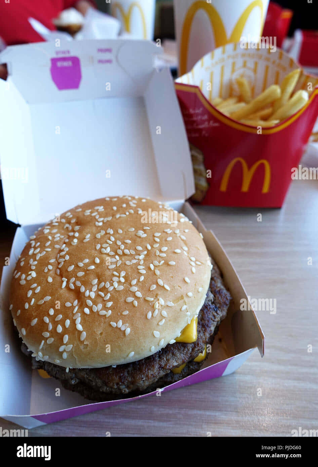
In this image, is the hamburger narrower than 46 millimeters?
1) No 2) Yes
1
What's the distance from my viewpoint to the hamburger?
1) 184 millimeters 2) 117 millimeters 3) 289 millimeters
1
